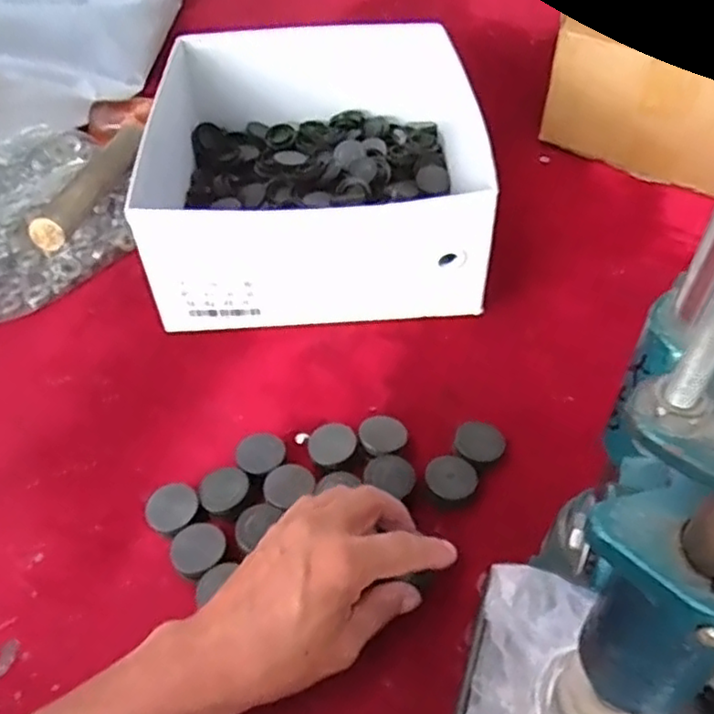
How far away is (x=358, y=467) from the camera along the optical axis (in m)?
0.455

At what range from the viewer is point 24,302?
23.13 inches

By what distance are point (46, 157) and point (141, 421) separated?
1.083 feet

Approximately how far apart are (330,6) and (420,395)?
0.789 meters

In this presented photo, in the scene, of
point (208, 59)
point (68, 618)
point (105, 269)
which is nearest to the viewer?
point (68, 618)

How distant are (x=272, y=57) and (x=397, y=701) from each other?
1.992 ft

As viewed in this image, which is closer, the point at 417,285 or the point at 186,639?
the point at 186,639

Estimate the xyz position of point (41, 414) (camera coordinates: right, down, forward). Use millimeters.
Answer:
(-236, 43, 506)

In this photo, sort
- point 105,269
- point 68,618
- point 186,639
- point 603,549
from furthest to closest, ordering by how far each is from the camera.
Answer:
point 105,269 > point 68,618 > point 186,639 > point 603,549

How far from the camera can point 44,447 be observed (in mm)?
488

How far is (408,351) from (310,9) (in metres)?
0.747

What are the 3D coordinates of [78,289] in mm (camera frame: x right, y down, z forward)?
(-246, -59, 598)

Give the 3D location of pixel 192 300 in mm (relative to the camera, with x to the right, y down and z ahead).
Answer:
(-130, -44, 533)

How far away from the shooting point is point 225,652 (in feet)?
1.059

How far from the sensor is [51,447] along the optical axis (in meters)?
0.487

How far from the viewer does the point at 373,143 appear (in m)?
0.695

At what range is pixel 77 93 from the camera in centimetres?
75.2

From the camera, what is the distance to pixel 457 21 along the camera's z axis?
0.949m

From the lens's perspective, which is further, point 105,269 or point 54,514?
point 105,269

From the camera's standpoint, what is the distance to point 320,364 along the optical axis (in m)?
0.529

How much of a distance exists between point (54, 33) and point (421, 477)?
2.455ft

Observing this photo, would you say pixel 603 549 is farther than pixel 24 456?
No

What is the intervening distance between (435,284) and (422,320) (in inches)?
1.56
